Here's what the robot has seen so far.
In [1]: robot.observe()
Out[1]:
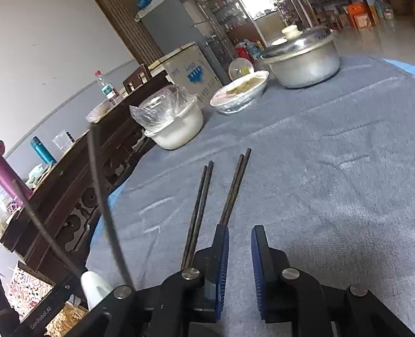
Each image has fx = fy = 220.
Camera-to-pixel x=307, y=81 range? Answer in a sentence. The distance from the camera to pixel x=307, y=81 is 44.9 cm.
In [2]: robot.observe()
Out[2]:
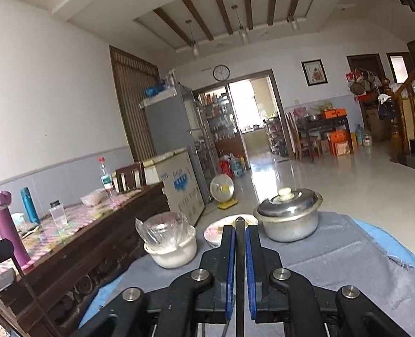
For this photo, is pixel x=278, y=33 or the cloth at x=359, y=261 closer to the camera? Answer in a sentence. Between pixel x=278, y=33 and the cloth at x=359, y=261, the one closer to the camera is the cloth at x=359, y=261.
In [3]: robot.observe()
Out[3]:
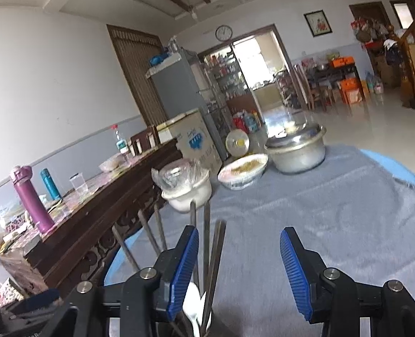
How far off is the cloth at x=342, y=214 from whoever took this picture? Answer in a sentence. Seen from the camera, the cloth at x=342, y=214 lies at a depth of 39.1 cm.
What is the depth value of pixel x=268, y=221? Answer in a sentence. From the viewpoint of this photo, pixel x=268, y=221 is 50.0 cm away.
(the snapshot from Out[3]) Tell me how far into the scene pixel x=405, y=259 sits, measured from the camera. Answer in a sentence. Measured from the camera, pixel x=405, y=259 is 21.3 cm away.
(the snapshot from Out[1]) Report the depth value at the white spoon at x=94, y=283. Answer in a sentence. Seen from the camera, the white spoon at x=94, y=283 lies at a depth of 14.3 cm.
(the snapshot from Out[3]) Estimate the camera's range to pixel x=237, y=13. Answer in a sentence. The camera sees pixel x=237, y=13 at a depth of 397.7 cm.
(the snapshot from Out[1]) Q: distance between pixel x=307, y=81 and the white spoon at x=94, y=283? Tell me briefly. Straight-line distance, pixel x=307, y=81 to the white spoon at x=94, y=283: 53.0 cm.
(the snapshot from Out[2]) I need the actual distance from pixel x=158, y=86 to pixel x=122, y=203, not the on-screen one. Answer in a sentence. The distance of pixel x=158, y=86 from pixel x=122, y=203 is about 273.0 cm.
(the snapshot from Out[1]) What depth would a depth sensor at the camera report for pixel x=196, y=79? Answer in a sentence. The depth of pixel x=196, y=79 is 216.9 cm.
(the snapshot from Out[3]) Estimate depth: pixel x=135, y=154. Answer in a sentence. The depth at pixel x=135, y=154 is 189.2 cm.
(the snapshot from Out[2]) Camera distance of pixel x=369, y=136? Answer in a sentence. The camera sees pixel x=369, y=136 at a depth of 368.6 cm.
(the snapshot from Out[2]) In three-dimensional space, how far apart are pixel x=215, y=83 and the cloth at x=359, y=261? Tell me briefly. Straight-line distance, pixel x=215, y=83 to the cloth at x=359, y=261: 485.3 cm.
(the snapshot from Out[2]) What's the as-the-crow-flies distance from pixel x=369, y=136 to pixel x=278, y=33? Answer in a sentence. The Euclidean distance from pixel x=369, y=136 to pixel x=278, y=33 measures 293.4 cm.
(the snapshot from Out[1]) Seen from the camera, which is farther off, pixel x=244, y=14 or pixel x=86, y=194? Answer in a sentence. Of pixel x=244, y=14 and pixel x=86, y=194, the more distant from the viewpoint is pixel x=244, y=14.
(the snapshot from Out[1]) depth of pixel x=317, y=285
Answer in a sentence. Relative to the camera, pixel x=317, y=285 sits at a depth of 6.5 cm.
